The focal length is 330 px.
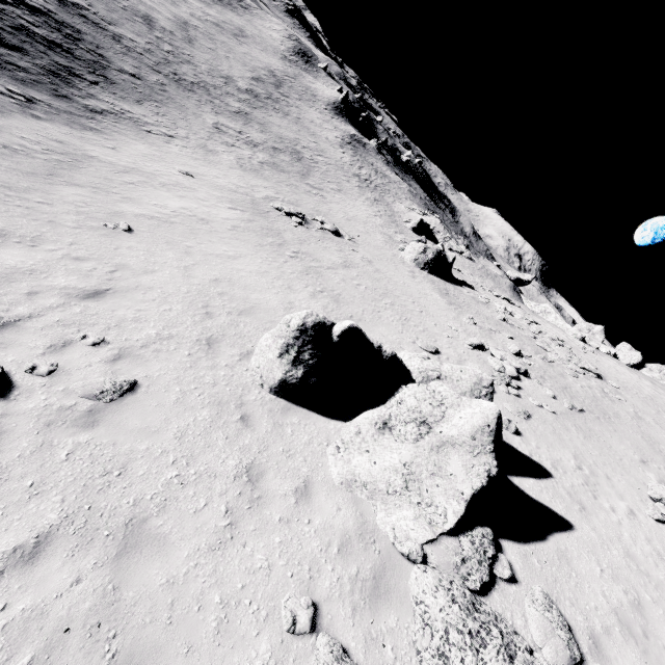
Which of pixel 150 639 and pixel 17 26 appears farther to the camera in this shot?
pixel 17 26

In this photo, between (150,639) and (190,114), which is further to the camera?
(190,114)

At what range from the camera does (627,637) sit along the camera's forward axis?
6625mm

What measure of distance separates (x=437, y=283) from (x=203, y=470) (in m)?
24.8

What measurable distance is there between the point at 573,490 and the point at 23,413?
539 inches

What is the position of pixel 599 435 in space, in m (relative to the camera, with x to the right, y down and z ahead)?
(10.95, 4.25, 13.66)

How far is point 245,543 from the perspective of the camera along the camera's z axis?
18.5 ft

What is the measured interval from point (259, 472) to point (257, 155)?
3940 centimetres

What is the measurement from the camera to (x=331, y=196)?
4138 cm

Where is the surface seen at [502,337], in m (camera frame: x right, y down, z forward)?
(10.65, 0.29, 20.84)

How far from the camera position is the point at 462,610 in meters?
5.61

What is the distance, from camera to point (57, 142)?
1575cm

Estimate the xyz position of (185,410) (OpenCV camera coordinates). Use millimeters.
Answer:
(-3216, 1716, 7273)

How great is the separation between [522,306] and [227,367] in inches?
1796

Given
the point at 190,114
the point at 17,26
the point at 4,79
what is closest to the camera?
the point at 4,79

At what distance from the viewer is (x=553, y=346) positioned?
22.6m

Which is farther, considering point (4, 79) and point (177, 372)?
point (4, 79)

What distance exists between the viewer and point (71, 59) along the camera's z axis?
2423cm

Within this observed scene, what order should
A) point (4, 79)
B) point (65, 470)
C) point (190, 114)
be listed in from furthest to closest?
point (190, 114)
point (4, 79)
point (65, 470)

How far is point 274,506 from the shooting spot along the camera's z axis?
20.8 ft

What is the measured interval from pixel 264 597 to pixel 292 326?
5.23 m

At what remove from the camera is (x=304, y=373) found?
8.45 metres

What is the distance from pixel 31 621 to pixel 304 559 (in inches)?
143
